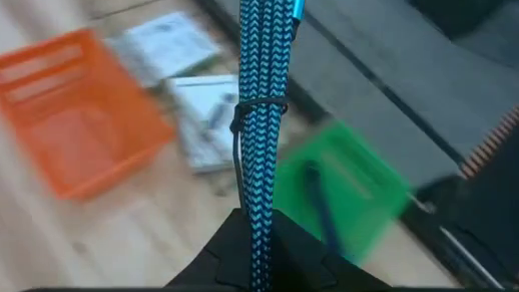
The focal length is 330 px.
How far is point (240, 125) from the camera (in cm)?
9.7
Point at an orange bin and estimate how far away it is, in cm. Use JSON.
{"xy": [91, 129], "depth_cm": 33.8}
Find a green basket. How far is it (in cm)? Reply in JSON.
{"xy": [366, 189], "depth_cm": 35.2}
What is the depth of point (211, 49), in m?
0.41
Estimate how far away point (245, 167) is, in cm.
9.6
